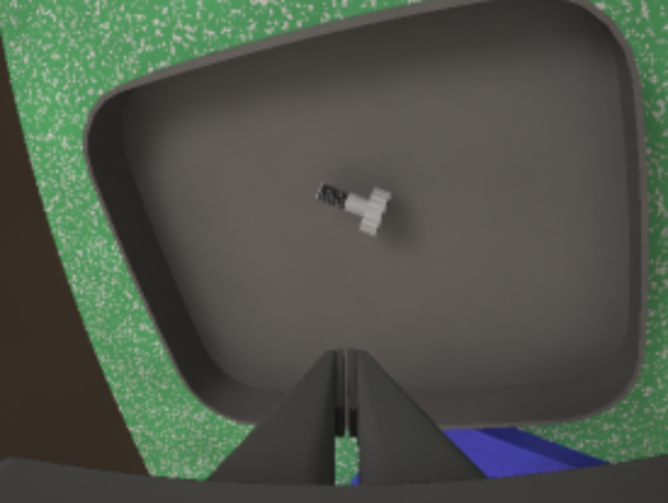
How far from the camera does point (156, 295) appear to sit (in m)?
0.282

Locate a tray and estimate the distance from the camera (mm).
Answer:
[462,232], 237 mm

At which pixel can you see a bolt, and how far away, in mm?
[358, 205], 230 mm

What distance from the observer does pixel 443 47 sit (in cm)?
20.0

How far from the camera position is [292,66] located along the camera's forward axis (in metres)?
0.221

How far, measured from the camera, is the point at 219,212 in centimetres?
26.7

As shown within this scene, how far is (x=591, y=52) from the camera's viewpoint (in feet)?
0.606

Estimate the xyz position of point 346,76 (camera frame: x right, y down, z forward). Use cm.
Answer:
(0.5, -7.0, 21.7)

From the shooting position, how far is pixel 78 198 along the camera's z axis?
0.294m

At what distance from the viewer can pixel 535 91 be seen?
19.8 centimetres

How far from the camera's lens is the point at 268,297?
11.20 inches
